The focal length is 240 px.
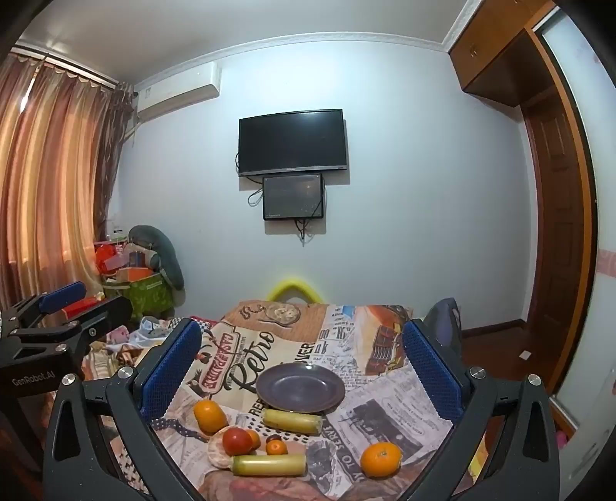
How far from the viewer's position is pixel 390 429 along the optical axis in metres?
0.327

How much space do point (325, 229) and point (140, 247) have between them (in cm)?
139.9

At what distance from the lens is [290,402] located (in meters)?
0.420

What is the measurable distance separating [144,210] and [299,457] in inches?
82.37

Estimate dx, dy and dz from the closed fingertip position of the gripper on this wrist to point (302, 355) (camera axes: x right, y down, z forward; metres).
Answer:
(0.002, 0.246, 0.500)

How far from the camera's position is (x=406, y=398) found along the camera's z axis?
1.333 ft

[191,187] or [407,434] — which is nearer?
[407,434]

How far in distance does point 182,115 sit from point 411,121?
1.804 meters

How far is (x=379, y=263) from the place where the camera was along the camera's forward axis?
60.67 inches

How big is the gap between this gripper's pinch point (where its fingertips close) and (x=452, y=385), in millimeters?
85

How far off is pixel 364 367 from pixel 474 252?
4.857 ft

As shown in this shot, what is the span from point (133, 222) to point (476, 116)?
3055 millimetres

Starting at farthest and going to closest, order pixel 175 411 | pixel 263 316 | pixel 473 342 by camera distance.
pixel 473 342, pixel 263 316, pixel 175 411

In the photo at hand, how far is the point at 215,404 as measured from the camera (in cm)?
35.3

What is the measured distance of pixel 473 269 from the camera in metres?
1.458

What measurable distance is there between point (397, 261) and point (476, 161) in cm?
102.6

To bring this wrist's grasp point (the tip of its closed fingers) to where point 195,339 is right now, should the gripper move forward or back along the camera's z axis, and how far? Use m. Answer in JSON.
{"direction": "back", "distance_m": 0.022}

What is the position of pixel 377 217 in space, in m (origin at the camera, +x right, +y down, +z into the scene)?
(0.501, -0.248, 1.504)

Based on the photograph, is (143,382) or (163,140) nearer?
(143,382)

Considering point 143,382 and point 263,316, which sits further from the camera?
point 263,316

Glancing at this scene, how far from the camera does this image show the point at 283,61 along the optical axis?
55.48 inches

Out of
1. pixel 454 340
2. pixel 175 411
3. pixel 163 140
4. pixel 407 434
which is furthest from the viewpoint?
pixel 163 140

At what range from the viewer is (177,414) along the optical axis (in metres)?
0.336

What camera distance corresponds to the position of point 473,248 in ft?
4.717

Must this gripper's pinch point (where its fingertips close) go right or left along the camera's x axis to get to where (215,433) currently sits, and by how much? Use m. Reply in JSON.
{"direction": "left", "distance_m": 0.148}

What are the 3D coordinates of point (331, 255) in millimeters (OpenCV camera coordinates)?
(201, 3, 1576)

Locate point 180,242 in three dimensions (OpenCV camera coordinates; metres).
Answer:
(-0.943, -0.096, 1.696)
